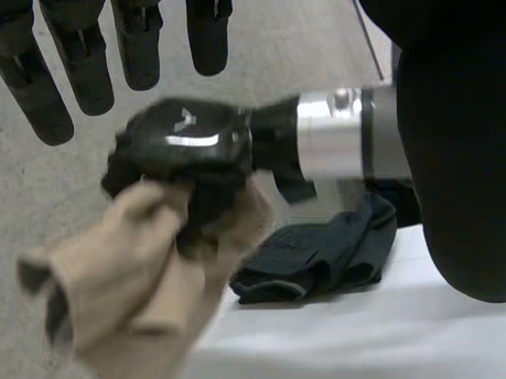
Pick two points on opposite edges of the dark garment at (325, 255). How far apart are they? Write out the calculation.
Actual size ≈ 26.9 cm
Edge pixels: (236, 292), (396, 227)
Size in pixels = √((396 - 236)² + (292 - 227)²) = 173 px
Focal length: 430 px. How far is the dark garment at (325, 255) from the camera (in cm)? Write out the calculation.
Distance from the camera = focal length × actual size / size in pixels = 430 × 26.9 / 173 = 66.9 cm
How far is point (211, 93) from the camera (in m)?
1.184
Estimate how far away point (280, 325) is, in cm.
62.3
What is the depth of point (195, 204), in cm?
35.5
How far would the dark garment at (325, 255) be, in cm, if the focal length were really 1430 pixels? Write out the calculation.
Distance from the camera = focal length × actual size / size in pixels = 1430 × 26.9 / 173 = 222.4 cm
